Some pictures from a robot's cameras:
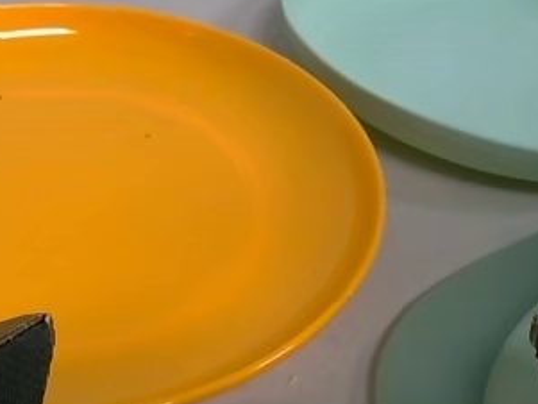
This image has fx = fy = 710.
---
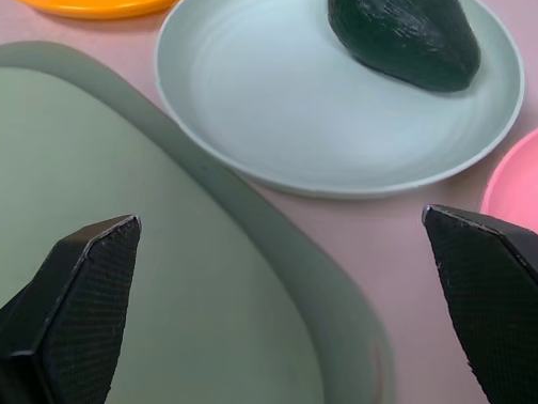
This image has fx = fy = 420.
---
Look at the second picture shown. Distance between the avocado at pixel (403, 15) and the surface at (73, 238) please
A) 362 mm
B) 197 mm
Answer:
B) 197 mm
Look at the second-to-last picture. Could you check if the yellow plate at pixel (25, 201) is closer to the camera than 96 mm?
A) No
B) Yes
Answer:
A) No
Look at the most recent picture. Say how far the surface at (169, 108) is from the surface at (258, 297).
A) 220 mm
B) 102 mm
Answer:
B) 102 mm
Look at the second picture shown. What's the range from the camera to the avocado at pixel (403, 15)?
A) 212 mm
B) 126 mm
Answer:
A) 212 mm
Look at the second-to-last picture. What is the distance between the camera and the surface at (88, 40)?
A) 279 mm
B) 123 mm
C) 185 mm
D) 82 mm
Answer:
A) 279 mm
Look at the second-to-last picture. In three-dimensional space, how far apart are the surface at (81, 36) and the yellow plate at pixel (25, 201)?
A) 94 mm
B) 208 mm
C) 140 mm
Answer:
A) 94 mm
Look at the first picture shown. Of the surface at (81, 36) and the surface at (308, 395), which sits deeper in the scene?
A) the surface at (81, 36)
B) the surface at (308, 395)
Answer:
A) the surface at (81, 36)
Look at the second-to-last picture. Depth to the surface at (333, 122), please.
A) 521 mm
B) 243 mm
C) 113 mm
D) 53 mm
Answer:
B) 243 mm
